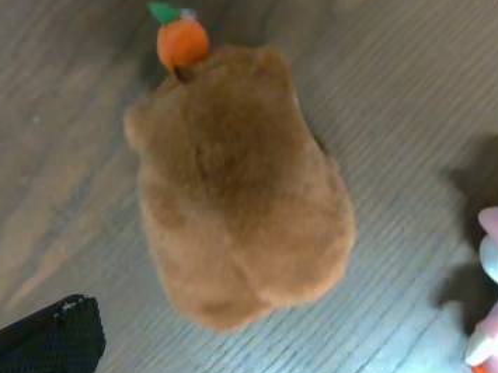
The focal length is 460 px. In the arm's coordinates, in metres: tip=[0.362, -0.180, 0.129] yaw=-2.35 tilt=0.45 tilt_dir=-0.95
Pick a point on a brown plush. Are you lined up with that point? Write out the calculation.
Brown plush: at (247, 211)
Where the gripper would land: (296, 274)
Gap right in the picture ~ -0.016 m
Gap up in the picture ~ 0.022 m
Picture right, in the arm's axes = (cos(yaw), sin(yaw)) = (cos(-2.35), sin(-2.35)) = (-0.703, -0.711)
Picture up, in the arm's axes = (-sin(yaw), cos(yaw)) = (0.711, -0.703)
Move = gap right * picture right + gap up * picture up = -0.016 * (-0.703, -0.711) + 0.022 * (0.711, -0.703) = (0.027, -0.004) m
Goal = tip + move = (0.362, -0.180) + (0.027, -0.004) = (0.389, -0.184) m
Length of the move = sqrt(0.027**2 + (-0.004)**2) = 0.027 m
Lined up (within 0.02 m)? 0.027 >= 0.02, so no
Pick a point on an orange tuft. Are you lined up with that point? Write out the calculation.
Orange tuft: at (181, 44)
Where the gripper would land: (296, 274)
Gap right in the picture ~ -0.045 m
Gap up in the picture ~ 0.085 m
Picture right, in the arm's axes = (cos(yaw), sin(yaw)) = (cos(-2.35), sin(-2.35)) = (-0.703, -0.711)
Picture up, in the arm's axes = (-sin(yaw), cos(yaw)) = (0.711, -0.703)
Move = gap right * picture right + gap up * picture up = -0.045 * (-0.703, -0.711) + 0.085 * (0.711, -0.703) = (0.092, -0.028) m
Goal = tip + move = (0.362, -0.180) + (0.092, -0.028) = (0.454, -0.208) m
Length of the move = sqrt(0.092**2 + (-0.028)**2) = 0.096 m
Lined up (within 0.02 m)? 0.096 >= 0.02, so no
